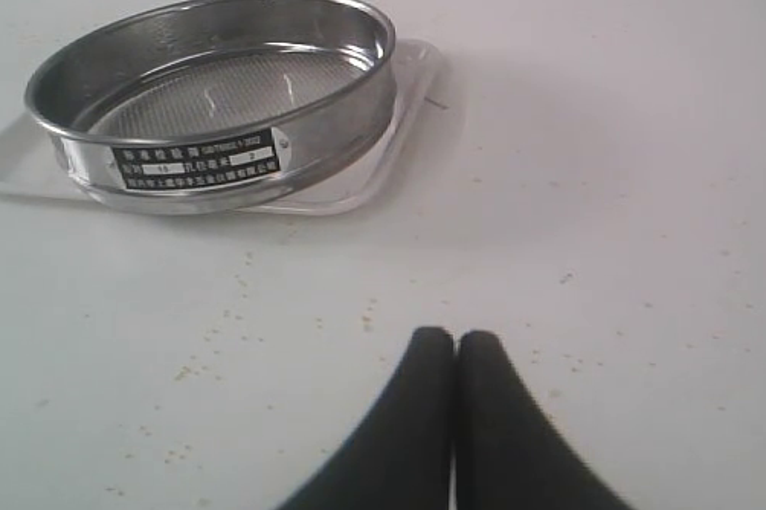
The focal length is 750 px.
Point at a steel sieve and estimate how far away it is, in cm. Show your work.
Pixel: (199, 148)
Endpoints: (47, 131), (392, 74)
Size in pixels = sqrt((392 - 47)^2 + (131 - 74)^2) = 350 px
Actual size ≈ 18.2 cm
Distance from the camera = focal length * actual size / size in pixels = 750 * 18.2 / 350 = 39.0 cm
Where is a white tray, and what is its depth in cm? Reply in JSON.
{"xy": [403, 103], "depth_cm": 47.8}
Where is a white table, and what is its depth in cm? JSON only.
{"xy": [658, 232], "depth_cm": 36.8}
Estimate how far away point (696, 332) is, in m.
0.32
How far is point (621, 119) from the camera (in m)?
0.45
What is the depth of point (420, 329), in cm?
33.1
